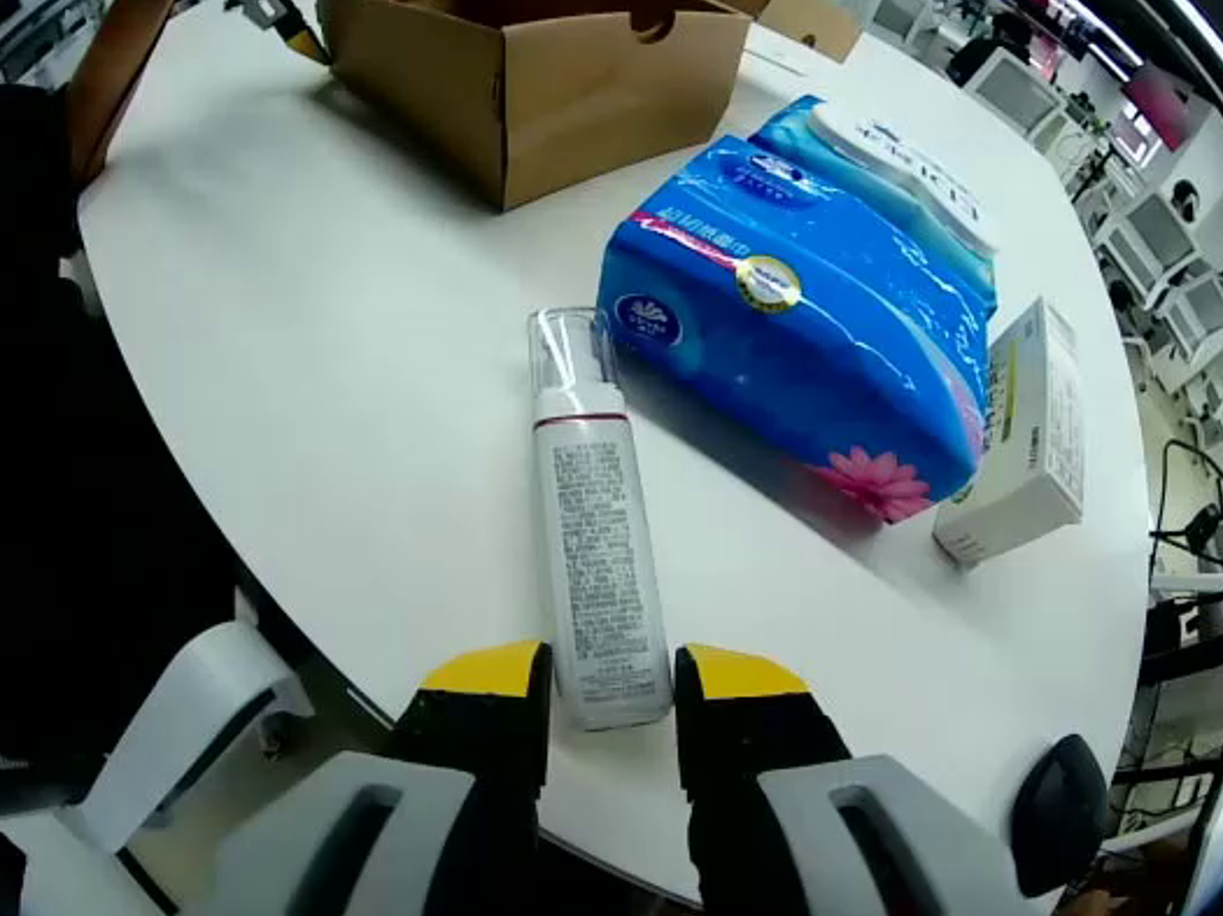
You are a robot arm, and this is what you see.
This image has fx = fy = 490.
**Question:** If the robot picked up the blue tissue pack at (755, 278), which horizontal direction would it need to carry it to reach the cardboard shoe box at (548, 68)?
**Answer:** Left

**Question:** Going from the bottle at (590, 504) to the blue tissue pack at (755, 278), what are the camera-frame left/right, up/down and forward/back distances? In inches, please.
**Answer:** Right 1.8 in, up 2.4 in, forward 0.2 in

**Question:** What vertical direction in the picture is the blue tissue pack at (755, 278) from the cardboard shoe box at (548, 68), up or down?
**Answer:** Down

